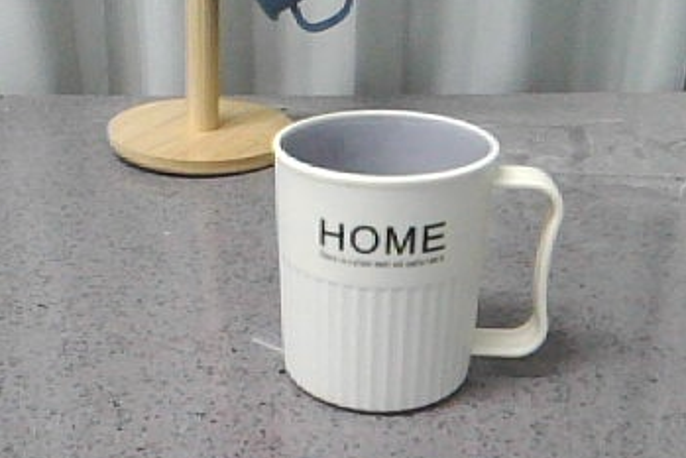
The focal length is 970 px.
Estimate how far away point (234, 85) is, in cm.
81.9
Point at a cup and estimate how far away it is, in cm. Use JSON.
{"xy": [384, 191], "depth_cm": 32.6}
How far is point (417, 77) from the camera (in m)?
0.825
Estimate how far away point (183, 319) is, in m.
0.440
